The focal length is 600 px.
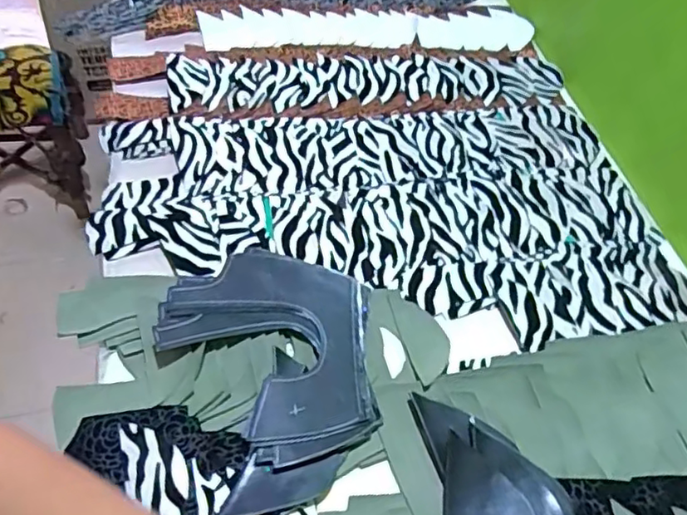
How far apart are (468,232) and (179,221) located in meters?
0.310

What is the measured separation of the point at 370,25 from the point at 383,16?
0.044 m

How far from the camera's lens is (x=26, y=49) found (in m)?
1.456

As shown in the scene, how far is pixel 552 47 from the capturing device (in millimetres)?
885

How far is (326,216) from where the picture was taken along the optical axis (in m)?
0.650

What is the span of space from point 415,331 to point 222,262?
0.669 ft

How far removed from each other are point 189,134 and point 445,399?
0.425 m

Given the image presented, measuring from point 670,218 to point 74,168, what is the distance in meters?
1.329

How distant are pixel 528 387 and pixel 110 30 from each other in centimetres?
75.9

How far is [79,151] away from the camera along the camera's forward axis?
1473 millimetres

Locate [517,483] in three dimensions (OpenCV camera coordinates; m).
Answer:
(0.137, 0.178, 0.473)

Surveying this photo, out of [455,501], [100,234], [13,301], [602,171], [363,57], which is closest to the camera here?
[455,501]

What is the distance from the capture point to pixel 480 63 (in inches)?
33.97

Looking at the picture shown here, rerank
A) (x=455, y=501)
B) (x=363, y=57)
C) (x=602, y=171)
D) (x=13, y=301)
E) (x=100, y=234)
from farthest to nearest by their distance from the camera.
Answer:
(x=13, y=301) > (x=363, y=57) > (x=602, y=171) > (x=100, y=234) > (x=455, y=501)

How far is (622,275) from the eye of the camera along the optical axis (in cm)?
63.3

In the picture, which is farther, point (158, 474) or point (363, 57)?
point (363, 57)

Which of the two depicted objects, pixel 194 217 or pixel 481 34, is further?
pixel 481 34

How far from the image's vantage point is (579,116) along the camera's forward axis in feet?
2.657

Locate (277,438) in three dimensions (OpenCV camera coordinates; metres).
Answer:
(-0.053, 0.147, 0.488)

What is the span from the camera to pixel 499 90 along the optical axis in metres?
0.827

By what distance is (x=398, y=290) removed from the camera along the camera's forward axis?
60.9 centimetres

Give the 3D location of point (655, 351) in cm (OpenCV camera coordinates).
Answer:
(29.9, 9.0, 57.4)

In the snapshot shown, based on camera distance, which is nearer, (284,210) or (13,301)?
(284,210)
